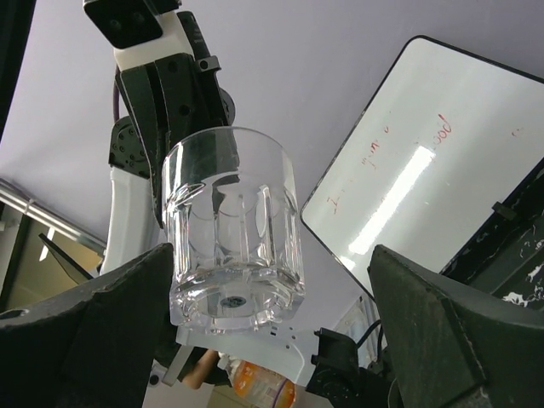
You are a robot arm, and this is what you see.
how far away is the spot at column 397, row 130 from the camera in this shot 59.1 centimetres.
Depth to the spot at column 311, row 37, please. 61.6 centimetres.
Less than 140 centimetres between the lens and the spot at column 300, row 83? Yes.
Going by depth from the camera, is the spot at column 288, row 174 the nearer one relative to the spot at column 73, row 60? Yes.
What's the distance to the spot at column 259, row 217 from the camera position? 15.7 centimetres.
